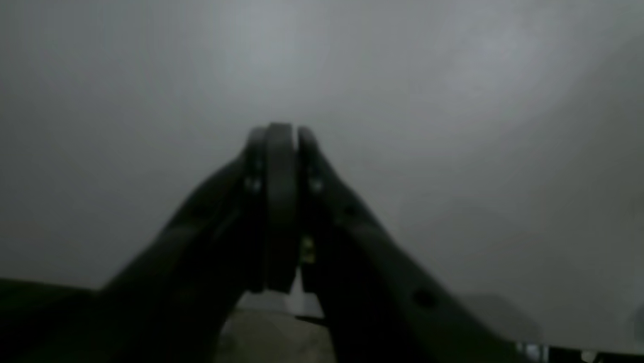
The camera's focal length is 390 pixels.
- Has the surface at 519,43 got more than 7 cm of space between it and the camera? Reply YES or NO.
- YES
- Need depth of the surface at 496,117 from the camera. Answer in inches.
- about 5.9 in
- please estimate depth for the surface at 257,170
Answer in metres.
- about 0.099 m
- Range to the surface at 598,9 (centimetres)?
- about 14.4 cm
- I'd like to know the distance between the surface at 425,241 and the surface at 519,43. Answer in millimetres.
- about 81 mm
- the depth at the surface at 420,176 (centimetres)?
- about 15.4 cm
